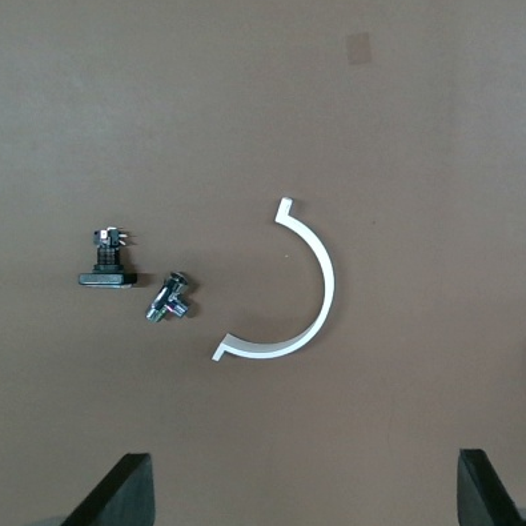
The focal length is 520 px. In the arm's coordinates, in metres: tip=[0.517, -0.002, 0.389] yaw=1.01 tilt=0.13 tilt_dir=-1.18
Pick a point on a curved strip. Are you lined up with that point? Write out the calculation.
Curved strip: pixel (235, 345)
Spot straight below the gripper: (360, 253)
Gap right in the picture ≈ -0.141 m
Gap up in the picture ≈ -0.101 m
Picture right, in the arm's axes = (cos(yaw), sin(yaw)) = (cos(1.01), sin(1.01)) = (0.532, 0.847)
Picture up, in the arm's axes = (-sin(yaw), cos(yaw)) = (-0.847, 0.532)
Move = gap right · picture right + gap up · picture up = -0.141 · (0.532, 0.847) + (-0.101) · (-0.847, 0.532) = (0.011, -0.173) m
New position = tip + move = (0.517, -0.002) + (0.011, -0.173) = (0.528, -0.175) m
Length of the move = √(0.011² + (-0.173)²) = 0.173 m
Lined up (within 0.02 m)? 0.173 ≥ 0.02, so no
